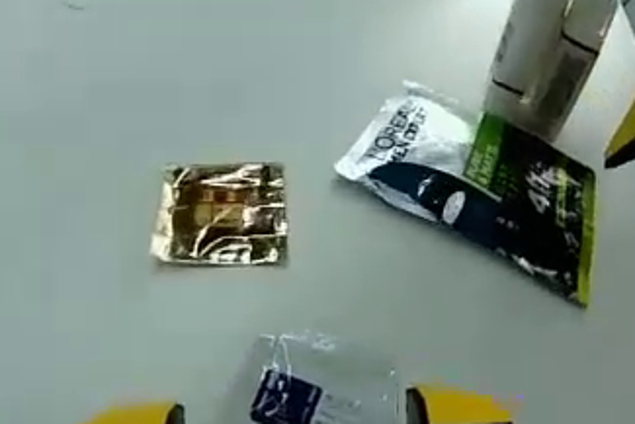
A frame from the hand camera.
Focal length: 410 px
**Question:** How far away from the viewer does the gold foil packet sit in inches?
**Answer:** approx. 7.9 inches

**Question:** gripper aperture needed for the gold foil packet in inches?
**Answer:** approx. 2.5 inches

